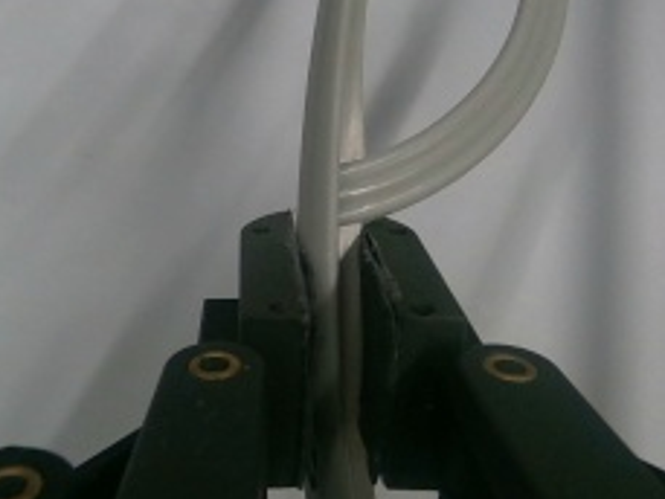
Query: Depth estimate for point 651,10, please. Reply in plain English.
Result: The distance from the camera to point 651,10 is 20.0 cm.
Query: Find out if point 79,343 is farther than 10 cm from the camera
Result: yep
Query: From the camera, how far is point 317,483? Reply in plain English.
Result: Point 317,483 sits 9.0 cm from the camera.
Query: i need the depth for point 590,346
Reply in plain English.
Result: Point 590,346 has a depth from the camera of 16.1 cm.
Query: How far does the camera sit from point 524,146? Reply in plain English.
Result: From where the picture was taken, point 524,146 is about 17.8 cm away.
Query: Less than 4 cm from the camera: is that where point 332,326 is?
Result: nope
